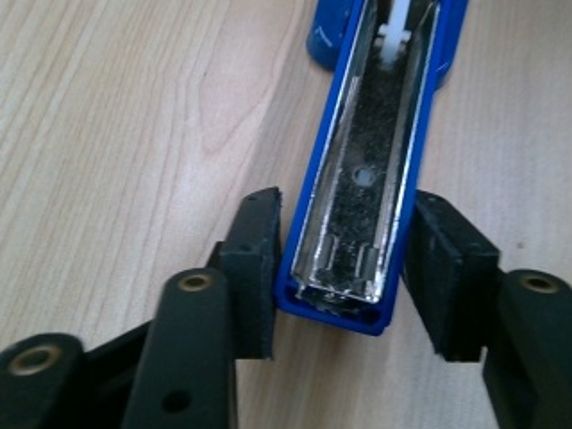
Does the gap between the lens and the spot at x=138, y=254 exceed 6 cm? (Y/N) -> Y
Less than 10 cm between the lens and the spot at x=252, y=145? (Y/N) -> N
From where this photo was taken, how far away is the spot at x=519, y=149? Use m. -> ~0.129 m
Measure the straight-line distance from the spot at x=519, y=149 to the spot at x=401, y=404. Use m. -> ~0.092 m
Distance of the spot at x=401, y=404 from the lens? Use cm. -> ~10.8 cm
